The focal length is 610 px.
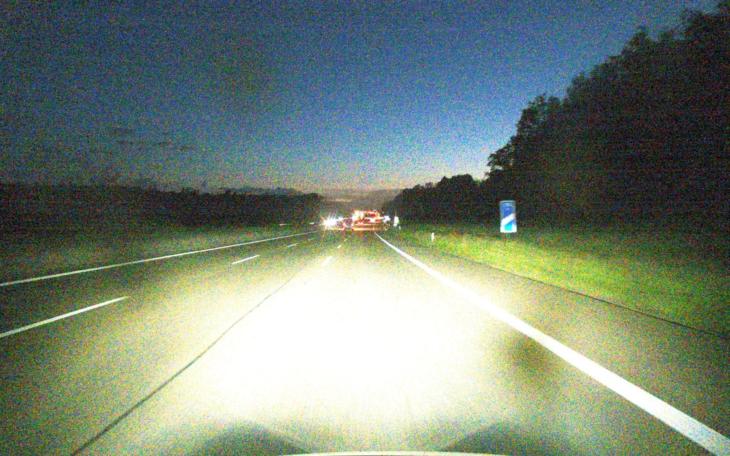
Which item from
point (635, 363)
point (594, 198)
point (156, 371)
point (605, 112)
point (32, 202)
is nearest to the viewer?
point (156, 371)

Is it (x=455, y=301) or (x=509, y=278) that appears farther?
(x=509, y=278)

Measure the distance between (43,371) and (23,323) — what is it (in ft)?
11.8

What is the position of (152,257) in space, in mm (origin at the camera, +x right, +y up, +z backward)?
(-9172, -1341, -25741)

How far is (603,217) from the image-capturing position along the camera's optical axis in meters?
26.4

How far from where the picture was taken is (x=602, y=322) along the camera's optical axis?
1014 cm

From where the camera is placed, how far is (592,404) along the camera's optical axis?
17.8 feet

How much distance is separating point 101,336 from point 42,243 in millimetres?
12890

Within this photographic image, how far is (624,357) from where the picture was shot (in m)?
7.44

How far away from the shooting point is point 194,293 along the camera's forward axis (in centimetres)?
1344

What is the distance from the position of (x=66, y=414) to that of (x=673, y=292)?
37.9 feet

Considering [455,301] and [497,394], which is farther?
[455,301]

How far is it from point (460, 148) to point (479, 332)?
22578 mm

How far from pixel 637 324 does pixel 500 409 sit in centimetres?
575

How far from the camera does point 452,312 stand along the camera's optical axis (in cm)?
1122

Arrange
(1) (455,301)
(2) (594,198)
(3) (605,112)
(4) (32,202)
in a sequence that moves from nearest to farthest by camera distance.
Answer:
(1) (455,301)
(2) (594,198)
(3) (605,112)
(4) (32,202)

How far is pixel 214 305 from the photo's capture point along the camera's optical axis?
11477 millimetres

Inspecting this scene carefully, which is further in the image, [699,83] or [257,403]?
[699,83]

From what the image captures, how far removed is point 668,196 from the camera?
2639cm

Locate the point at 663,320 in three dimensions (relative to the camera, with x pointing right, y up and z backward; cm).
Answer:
(499, -156, -1047)

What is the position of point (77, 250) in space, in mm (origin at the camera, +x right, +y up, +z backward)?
(-10094, -881, -21129)

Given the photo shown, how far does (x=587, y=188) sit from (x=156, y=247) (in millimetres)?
25649

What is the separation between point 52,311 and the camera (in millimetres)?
10579
